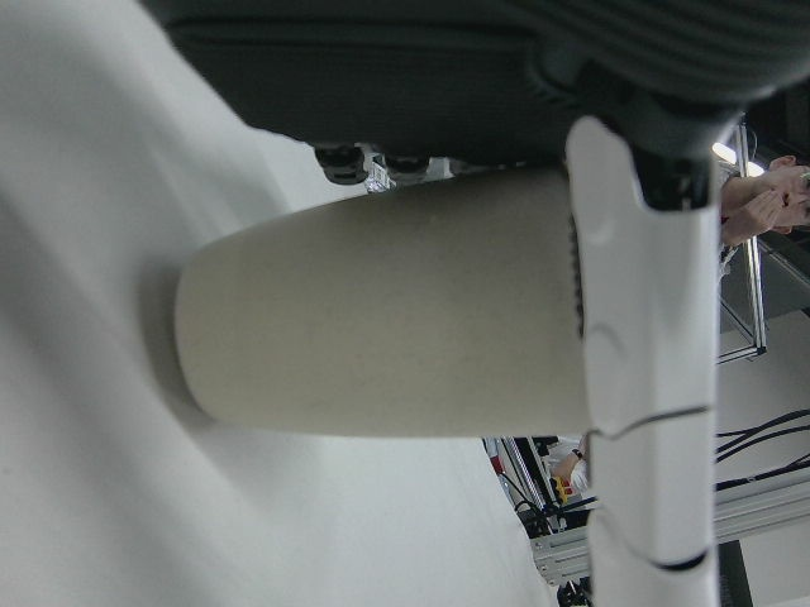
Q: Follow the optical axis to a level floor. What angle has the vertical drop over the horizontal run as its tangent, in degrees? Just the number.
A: 11
